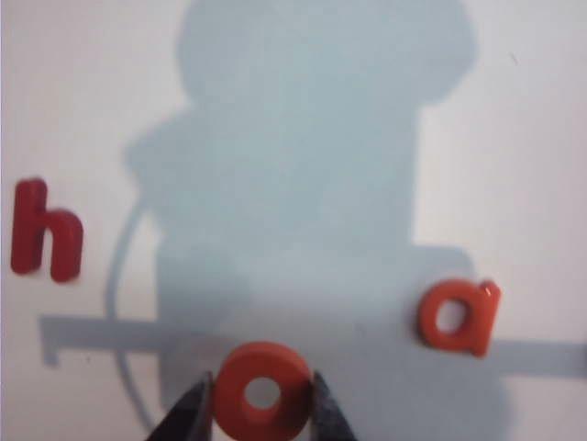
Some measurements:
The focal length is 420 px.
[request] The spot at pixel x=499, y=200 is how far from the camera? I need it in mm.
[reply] about 120 mm
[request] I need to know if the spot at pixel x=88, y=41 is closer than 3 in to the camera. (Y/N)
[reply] N
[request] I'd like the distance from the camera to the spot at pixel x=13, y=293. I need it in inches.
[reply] about 5.5 in
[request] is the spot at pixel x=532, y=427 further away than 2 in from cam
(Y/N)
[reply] Y
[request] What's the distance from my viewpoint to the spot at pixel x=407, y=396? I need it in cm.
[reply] about 13.3 cm
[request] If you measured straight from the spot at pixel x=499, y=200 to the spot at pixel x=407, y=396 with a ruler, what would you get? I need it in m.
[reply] about 0.067 m
